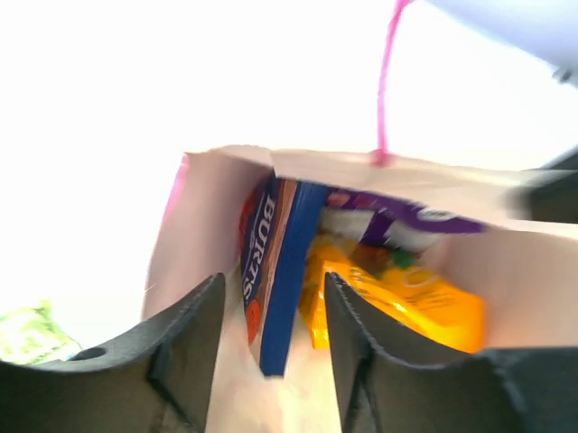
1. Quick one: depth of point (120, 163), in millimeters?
409
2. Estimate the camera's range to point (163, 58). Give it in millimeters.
447
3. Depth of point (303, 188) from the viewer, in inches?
7.5
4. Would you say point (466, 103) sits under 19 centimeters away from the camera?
no
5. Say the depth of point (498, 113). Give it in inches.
17.6
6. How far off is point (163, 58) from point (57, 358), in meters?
0.366
